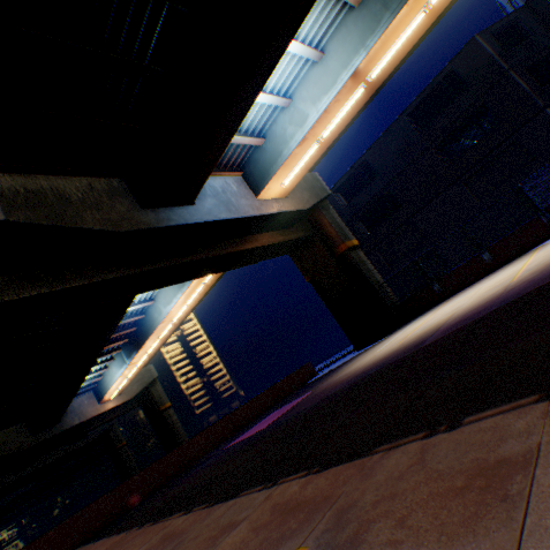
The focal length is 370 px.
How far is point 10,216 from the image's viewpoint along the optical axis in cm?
877

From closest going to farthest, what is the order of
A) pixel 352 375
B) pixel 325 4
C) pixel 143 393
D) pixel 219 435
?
1. pixel 352 375
2. pixel 325 4
3. pixel 219 435
4. pixel 143 393

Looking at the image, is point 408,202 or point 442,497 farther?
point 408,202

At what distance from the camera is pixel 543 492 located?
159 centimetres

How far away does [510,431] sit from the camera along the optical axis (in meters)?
2.26

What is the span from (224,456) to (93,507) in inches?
231

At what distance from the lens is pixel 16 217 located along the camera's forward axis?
8846mm

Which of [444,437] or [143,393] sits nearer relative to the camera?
[444,437]

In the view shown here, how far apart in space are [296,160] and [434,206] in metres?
15.2

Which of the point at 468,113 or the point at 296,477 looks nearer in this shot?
the point at 296,477

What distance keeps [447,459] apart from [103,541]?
1017 centimetres

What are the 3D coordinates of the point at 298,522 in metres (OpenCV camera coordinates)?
(0.18, 1.96, 2.83)

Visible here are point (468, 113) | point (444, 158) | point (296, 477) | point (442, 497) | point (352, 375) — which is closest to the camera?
point (442, 497)

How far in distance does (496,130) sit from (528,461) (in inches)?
1033

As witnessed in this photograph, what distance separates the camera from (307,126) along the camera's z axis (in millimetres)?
13357

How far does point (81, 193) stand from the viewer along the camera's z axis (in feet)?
34.1

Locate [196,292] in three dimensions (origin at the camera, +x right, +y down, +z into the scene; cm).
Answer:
(-455, 103, 2111)

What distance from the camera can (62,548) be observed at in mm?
11299

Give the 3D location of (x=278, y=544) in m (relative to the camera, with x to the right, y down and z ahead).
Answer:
(0.02, 2.02, 2.66)

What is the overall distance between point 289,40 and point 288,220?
28.3 feet

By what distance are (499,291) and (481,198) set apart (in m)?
18.8

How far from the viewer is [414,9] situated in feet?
36.6

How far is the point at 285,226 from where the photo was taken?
17.7 meters
